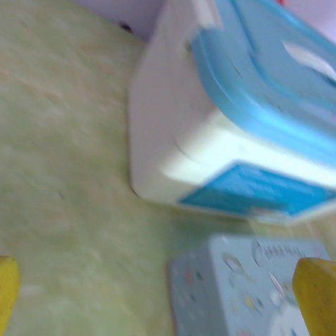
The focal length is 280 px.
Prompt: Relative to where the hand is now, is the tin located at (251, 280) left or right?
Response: Should be right.

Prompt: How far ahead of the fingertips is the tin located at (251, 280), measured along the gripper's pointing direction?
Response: About 89 mm, forward only.

